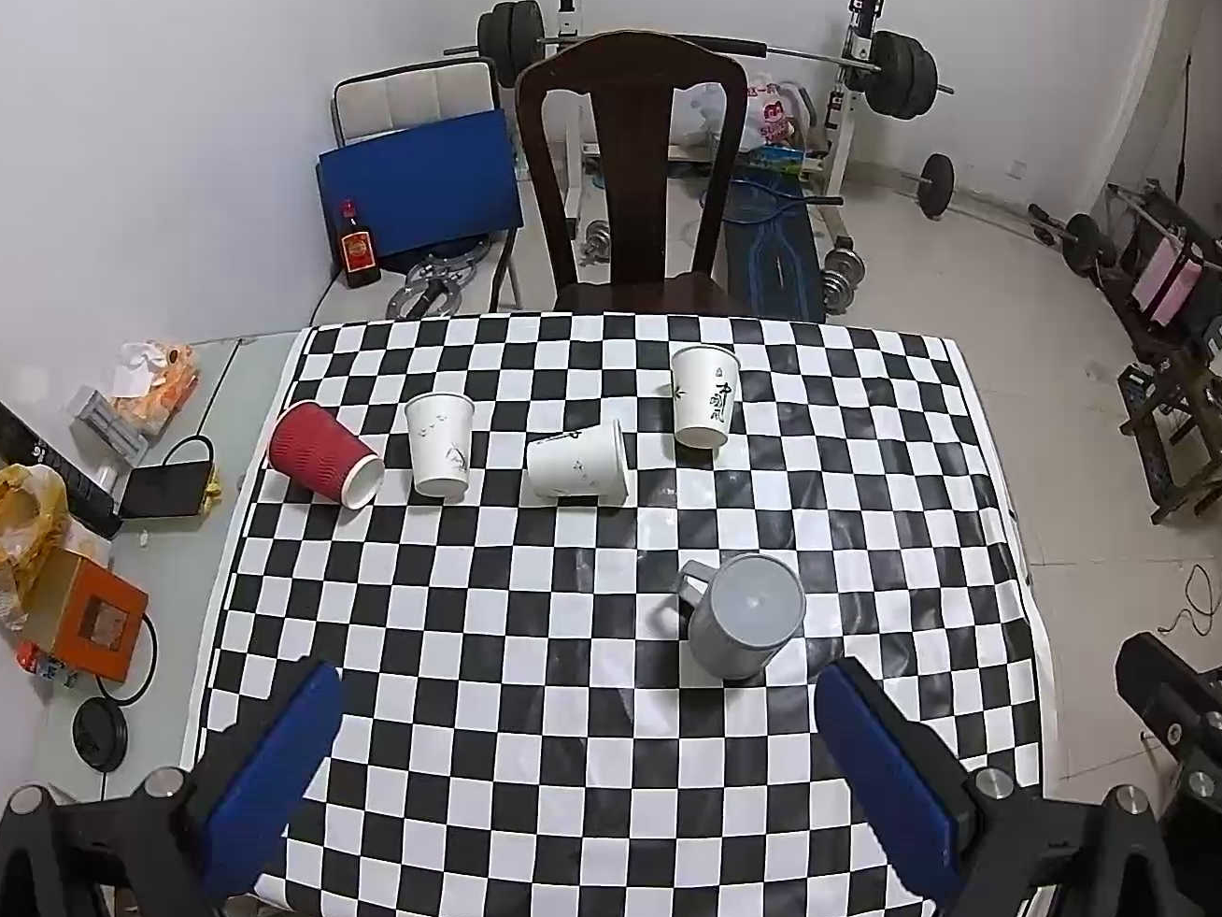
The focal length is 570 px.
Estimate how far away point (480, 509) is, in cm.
52.9
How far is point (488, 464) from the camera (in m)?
0.55
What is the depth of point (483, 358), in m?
0.62
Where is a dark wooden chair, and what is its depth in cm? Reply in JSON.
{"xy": [634, 168], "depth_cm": 89.9}
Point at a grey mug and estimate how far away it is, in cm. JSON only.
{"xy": [745, 614], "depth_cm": 37.3}
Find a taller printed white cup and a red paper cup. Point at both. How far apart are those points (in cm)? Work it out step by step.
Taller printed white cup: at (704, 394), depth ≈ 50.9 cm
Red paper cup: at (324, 453), depth ≈ 49.1 cm
Gap in the image plane ≈ 35.4 cm
Depth gap = 50.9 - 49.1 = 1.8 cm
Straight-line distance = sqrt(gap in the image plane^2 + depth gap^2) = sqrt(35.4^2 + 1.8^2) = 35.4 cm
